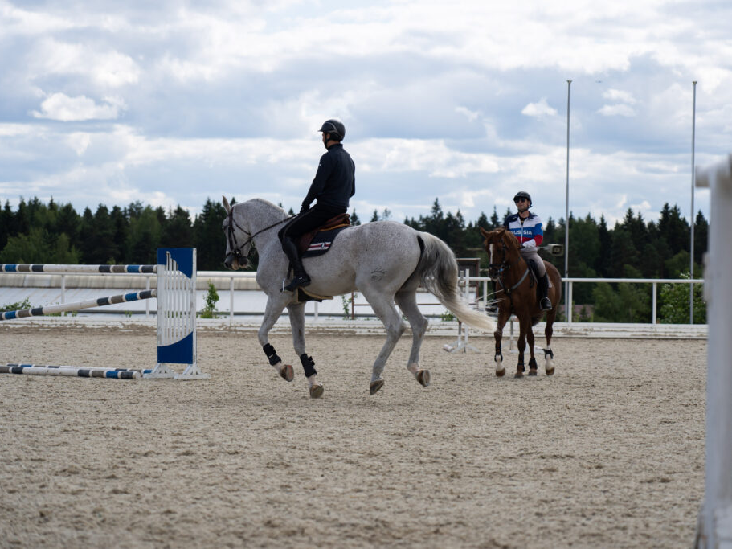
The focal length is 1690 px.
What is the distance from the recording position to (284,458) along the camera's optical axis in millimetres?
10161

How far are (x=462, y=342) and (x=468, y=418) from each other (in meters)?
13.6

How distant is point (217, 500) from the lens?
8.25 m

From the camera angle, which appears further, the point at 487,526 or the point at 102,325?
the point at 102,325

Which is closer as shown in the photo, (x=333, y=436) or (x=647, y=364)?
(x=333, y=436)

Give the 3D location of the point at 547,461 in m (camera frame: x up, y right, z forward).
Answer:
(-1.12, 1.09, 10.11)

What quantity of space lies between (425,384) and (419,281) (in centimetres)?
125

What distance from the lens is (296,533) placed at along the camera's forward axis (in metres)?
7.23

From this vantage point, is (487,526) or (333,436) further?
(333,436)

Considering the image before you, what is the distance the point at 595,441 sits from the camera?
37.3 ft

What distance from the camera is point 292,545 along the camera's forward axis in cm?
691

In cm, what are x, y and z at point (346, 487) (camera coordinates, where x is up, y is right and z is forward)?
(-110, -10, 877)

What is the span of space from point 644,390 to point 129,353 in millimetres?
9727

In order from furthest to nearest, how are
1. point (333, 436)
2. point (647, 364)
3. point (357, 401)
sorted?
point (647, 364) → point (357, 401) → point (333, 436)

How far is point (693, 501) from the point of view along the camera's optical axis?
27.1 feet

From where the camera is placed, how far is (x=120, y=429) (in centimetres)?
1200

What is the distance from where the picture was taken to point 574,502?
27.0 feet

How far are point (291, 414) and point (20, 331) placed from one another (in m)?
21.2

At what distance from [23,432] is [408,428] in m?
2.76

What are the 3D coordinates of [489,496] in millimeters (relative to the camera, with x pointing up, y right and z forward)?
(-1108, 618, 8440)

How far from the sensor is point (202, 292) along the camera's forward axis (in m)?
61.9

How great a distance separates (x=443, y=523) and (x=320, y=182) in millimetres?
8299

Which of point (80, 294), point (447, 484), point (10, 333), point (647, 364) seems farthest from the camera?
point (80, 294)
